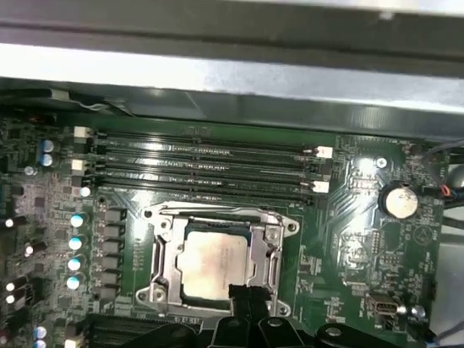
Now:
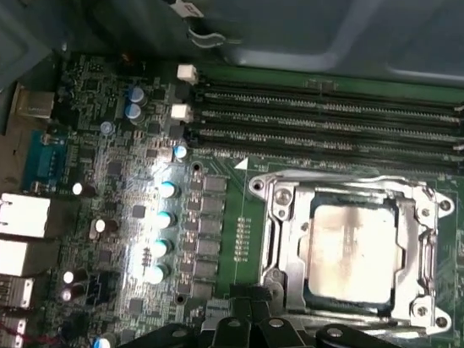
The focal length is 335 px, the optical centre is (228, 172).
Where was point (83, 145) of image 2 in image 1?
[14, 184]
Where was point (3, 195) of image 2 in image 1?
out of view
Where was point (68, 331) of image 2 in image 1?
[12, 324]
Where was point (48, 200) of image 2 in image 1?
out of view
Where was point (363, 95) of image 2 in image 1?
[230, 140]
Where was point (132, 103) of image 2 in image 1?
[45, 153]
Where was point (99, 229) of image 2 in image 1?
[28, 252]
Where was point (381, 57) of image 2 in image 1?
[234, 117]
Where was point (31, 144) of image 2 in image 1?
out of view
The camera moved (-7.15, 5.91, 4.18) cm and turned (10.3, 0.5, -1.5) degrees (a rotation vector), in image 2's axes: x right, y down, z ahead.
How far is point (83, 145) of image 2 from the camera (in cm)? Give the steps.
Same point in image 1: (14, 184)
Lens distortion: small
With the camera's turn undone = (14, 184) rotated by (-10.3, -0.5, 1.5) degrees = (4, 240)
Disparity in y = 240 − 145 = 95 px
Pixels from centre = 240 − 172 = 68 px
Depth = (focal length × move down − pixels from centre × move ahead) ÷ disparity = (335 × 5.91 − 68 × 4.18) ÷ 95 = (1979.85 − 284.24) ÷ 95 = 1695.61 ÷ 95 = 17.8 cm
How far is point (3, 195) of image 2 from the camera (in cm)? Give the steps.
Same point in image 1: out of view, so can't triangulate
Depth ≈ 14.6 cm
